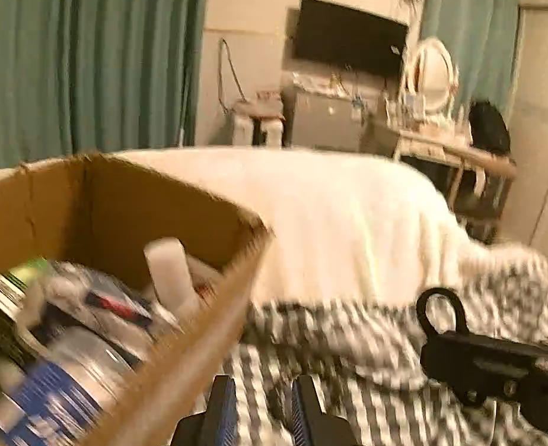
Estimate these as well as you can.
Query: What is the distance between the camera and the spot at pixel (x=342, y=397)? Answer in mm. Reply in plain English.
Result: Looking through the camera, the spot at pixel (x=342, y=397) is about 304mm away.
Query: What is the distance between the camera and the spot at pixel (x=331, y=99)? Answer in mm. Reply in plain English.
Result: Looking through the camera, the spot at pixel (x=331, y=99) is about 1956mm away.
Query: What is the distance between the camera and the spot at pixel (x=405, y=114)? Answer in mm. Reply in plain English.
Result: Looking through the camera, the spot at pixel (x=405, y=114) is about 2186mm away.
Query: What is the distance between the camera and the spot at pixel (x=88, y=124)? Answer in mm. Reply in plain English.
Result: Looking through the camera, the spot at pixel (x=88, y=124) is about 2127mm away.
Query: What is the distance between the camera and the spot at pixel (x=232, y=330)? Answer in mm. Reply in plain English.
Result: Looking through the camera, the spot at pixel (x=232, y=330) is about 301mm away.
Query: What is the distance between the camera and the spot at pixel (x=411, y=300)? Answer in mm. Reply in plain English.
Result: Looking through the camera, the spot at pixel (x=411, y=300) is about 460mm away.
